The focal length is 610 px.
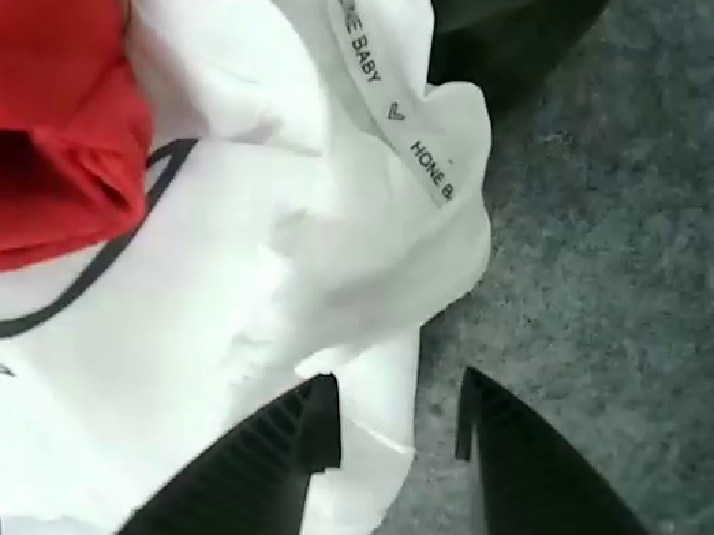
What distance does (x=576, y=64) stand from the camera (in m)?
0.17

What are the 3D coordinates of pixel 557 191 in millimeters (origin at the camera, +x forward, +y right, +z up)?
(184, 60, 23)

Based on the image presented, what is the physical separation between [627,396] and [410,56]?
0.440 ft

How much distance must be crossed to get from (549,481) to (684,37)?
5.45 inches

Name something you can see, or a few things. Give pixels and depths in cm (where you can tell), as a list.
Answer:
- crumpled white shirt [260,261]
- black shirt [504,15]: 15.4 cm
- red shirt [40,111]

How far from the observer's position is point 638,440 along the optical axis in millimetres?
208

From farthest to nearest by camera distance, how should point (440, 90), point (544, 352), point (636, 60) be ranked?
1. point (544, 352)
2. point (636, 60)
3. point (440, 90)

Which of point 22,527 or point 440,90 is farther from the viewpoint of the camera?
point 22,527

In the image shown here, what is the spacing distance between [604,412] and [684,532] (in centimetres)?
6.1

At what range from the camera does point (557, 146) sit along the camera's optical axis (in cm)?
18.0

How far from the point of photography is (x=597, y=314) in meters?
0.20

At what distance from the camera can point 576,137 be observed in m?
0.18

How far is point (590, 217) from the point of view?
18.6cm

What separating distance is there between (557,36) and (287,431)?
0.405 feet

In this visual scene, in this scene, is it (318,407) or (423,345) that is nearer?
(318,407)

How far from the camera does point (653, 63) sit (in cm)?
17.4

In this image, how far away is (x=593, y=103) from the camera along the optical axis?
0.18 metres

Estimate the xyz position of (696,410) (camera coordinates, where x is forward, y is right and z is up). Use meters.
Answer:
(0.205, 0.115, -0.048)
